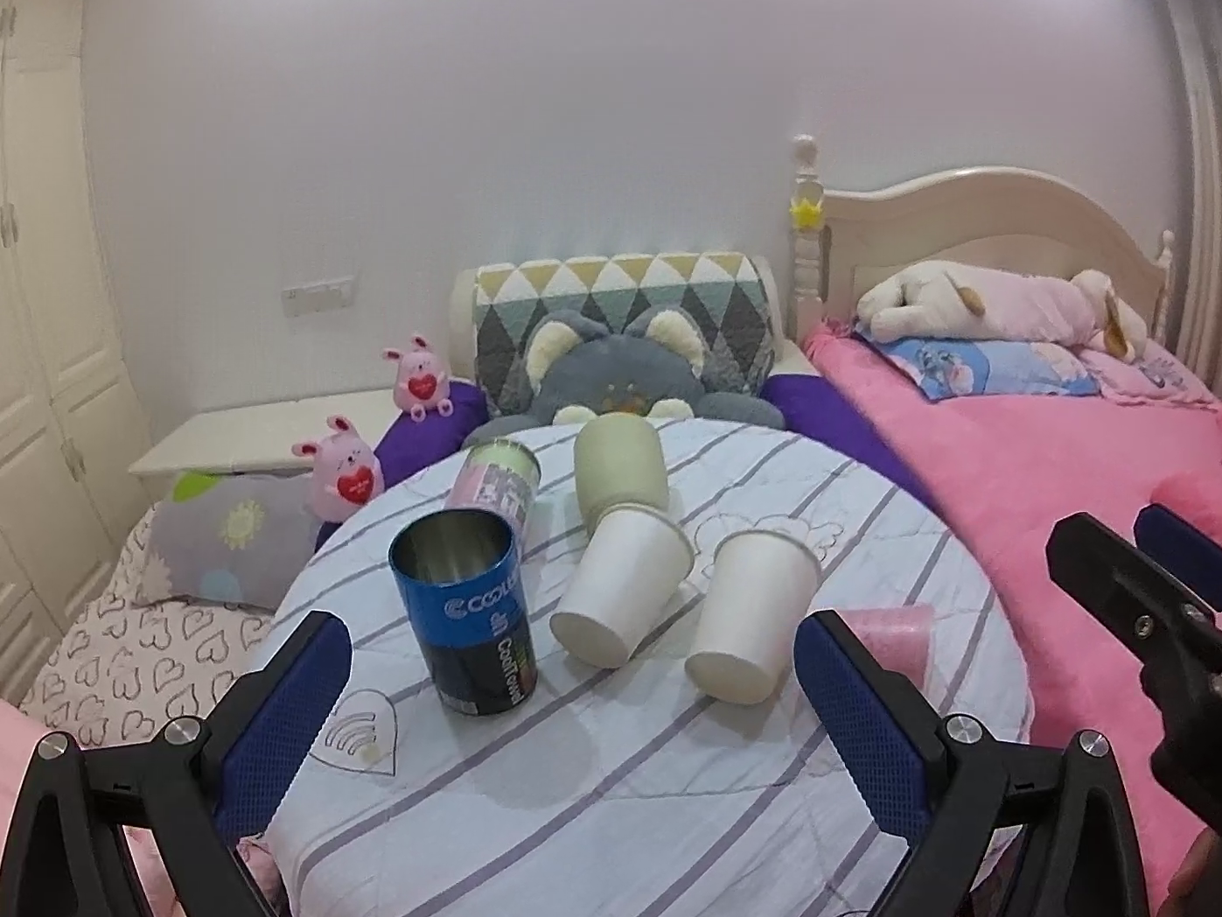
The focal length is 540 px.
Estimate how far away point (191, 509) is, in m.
1.040
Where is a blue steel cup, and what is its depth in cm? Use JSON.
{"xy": [469, 615], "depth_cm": 24.6}
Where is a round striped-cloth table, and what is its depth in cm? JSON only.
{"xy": [583, 847], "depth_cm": 20.8}
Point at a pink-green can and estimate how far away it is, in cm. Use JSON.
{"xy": [492, 483], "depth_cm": 39.6}
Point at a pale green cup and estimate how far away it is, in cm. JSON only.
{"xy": [619, 465], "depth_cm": 41.1}
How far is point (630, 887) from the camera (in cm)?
18.6
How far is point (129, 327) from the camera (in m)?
1.409
